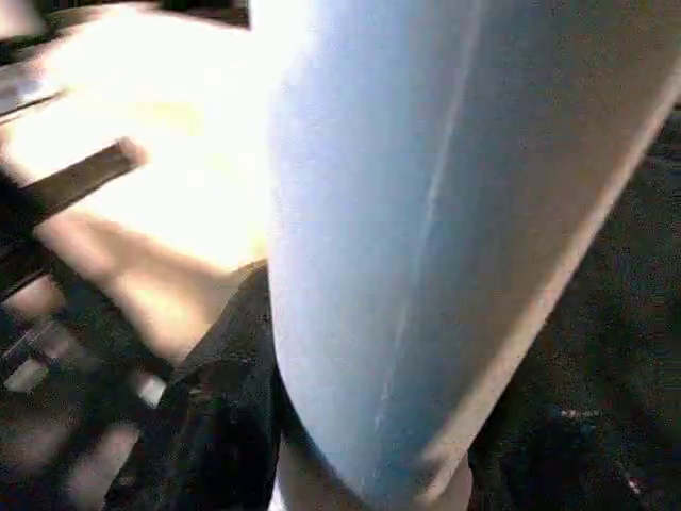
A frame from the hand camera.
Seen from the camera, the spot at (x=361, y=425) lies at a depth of 0.067 metres.
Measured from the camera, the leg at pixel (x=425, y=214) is 0.045 metres away.
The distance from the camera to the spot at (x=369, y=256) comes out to 0.050 metres.
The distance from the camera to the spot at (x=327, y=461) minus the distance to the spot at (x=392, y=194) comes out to 0.030 metres.
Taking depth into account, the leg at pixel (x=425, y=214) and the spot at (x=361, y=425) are 0.038 metres apart.
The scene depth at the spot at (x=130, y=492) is 0.050 metres.
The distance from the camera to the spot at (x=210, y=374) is 0.066 metres.
